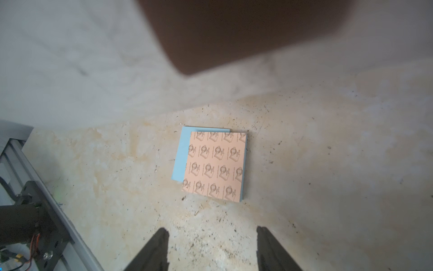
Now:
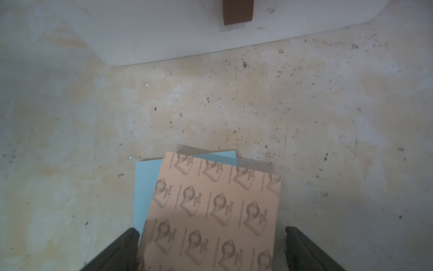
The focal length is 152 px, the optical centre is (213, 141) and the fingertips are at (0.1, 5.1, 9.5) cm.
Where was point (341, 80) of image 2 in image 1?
[309, 97]
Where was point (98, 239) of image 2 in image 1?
[162, 158]
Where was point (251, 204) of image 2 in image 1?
[232, 148]
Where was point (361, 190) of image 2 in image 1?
[292, 164]
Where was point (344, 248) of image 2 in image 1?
[271, 189]
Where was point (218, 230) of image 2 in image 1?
[218, 162]
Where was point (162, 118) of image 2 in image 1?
[199, 106]
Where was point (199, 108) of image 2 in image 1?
[218, 102]
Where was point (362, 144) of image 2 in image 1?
[305, 140]
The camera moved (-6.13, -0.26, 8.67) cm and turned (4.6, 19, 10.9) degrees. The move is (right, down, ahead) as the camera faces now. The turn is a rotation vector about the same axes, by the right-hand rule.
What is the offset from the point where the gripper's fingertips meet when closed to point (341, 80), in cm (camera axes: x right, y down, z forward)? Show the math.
In image 1: (309, 97)
Lens distortion: small
Corrected for the turn = (309, 97) rotated by (-4.6, -19, -10.9) degrees = (241, 104)
Disparity in x = 241 - 341 = -100 px
Pixels from centre = 241 - 213 = 28 px
Depth = (focal length * move right - pixels from centre * move ahead) / disparity = (152 * (-6.13) - 28 * 8.67) / (-100) = (-931.76 - 242.76) / (-100) = -1174.52 / (-100) = 11.7 cm
Right of the camera ≈ 9.8 cm
Down from the camera ≈ -4.5 cm
Offset = (right, down, depth) - fingertips = (9.8, -4.5, 11.7) - (0.1, 5.1, 9.5) = (9.7, -9.6, 2.2) cm
Between the fingers? no
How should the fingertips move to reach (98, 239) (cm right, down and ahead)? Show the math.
In image 1: (162, 158)
Lens distortion: small
Corrected for the turn = (162, 158) rotated by (-4.6, -19, -10.9) degrees = (102, 192)
Disparity in y = 192 - 239 = -47 px
Pixels from centre = 192 - 141 = 51 px
Depth = (focal length * move down - pixels from centre * move ahead) / disparity = (152 * (-0.26) - 51 * 8.67) / (-47) = (-39.52 - 442.17) / (-47) = -481.69 / (-47) = 10.2 cm
Right of the camera ≈ -7.7 cm
Down from the camera ≈ 6.1 cm
Offset = (right, down, depth) - fingertips = (-7.7, 6.1, 10.2) - (0.1, 5.1, 9.5) = (-7.8, 1.0, 0.7) cm
Between the fingers? no
